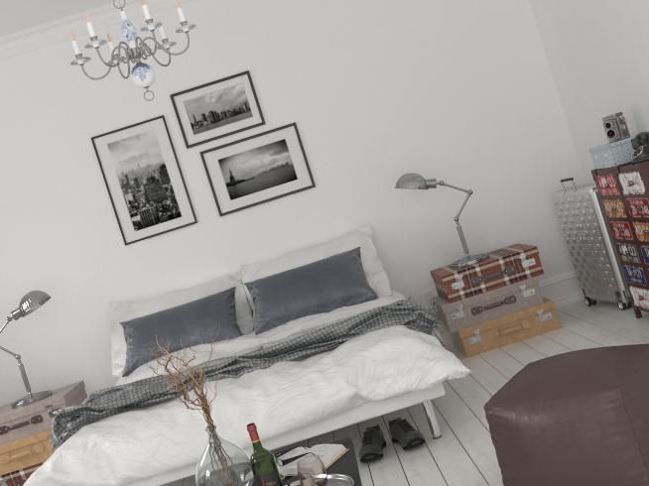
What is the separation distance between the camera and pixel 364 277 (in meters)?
5.76

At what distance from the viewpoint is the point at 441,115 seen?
6.34 metres

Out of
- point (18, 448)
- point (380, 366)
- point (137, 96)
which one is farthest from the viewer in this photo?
point (137, 96)

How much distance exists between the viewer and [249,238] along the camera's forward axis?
6.34 meters

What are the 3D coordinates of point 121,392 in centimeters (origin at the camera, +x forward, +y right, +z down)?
(451, -104, 76)

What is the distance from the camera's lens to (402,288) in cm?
638

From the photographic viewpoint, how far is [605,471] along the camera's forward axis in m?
2.92

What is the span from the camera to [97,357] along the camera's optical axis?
6.34 m

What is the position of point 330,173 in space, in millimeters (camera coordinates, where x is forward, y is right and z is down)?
(6335, 46, -505)

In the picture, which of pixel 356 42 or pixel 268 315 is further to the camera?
pixel 356 42

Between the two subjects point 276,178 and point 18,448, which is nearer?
point 18,448

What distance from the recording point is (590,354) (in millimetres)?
3201

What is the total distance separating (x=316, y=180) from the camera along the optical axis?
6.34 m

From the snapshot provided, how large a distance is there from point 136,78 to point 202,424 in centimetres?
160

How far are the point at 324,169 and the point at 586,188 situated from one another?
72.1 inches

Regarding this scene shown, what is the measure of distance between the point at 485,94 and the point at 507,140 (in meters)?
0.37

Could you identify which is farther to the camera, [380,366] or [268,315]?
[268,315]

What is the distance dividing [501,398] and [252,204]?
346 cm

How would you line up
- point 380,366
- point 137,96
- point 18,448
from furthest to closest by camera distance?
point 137,96, point 18,448, point 380,366

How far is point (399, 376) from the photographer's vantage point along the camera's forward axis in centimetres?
399

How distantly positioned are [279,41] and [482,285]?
2.27 metres

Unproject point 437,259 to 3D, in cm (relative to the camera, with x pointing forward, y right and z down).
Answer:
(638, 81, 12)

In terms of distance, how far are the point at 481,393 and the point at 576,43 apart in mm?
2432
